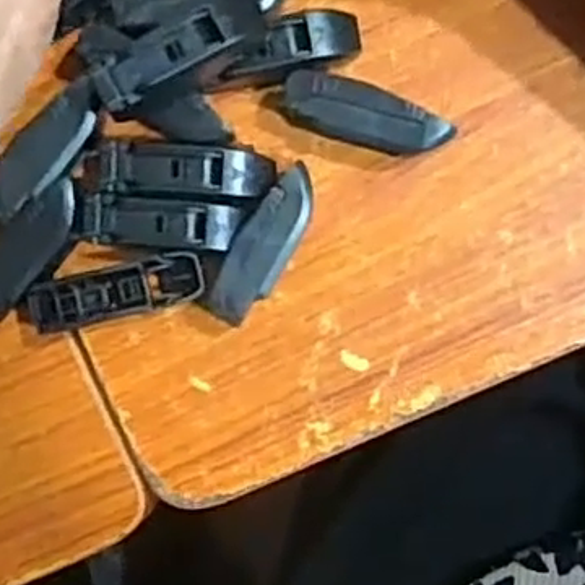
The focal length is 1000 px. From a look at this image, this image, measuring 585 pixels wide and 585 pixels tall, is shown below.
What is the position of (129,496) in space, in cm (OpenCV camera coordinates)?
(-5.6, 7.0, 34.4)

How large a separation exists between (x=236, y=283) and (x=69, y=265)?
61 millimetres

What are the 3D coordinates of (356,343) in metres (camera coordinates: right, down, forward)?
(0.022, 0.017, 0.336)

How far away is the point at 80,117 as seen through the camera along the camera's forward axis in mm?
328

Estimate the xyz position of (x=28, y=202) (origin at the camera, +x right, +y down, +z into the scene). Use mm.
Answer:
(-84, -28, 327)

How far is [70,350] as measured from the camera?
1.130ft

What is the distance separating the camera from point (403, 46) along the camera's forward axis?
33.5 centimetres

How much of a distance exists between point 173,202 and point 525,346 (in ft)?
0.41

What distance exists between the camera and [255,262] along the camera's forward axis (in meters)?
0.32

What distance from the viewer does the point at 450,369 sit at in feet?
1.10

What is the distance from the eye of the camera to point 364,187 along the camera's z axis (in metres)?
0.34

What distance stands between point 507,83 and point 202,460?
6.31 inches

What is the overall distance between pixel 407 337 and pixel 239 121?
9.0cm

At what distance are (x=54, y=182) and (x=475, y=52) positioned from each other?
0.14m

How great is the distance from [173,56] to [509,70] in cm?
10.7

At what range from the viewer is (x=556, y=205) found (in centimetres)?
33.1

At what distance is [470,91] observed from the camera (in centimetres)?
33.2

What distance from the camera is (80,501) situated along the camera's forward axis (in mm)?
346
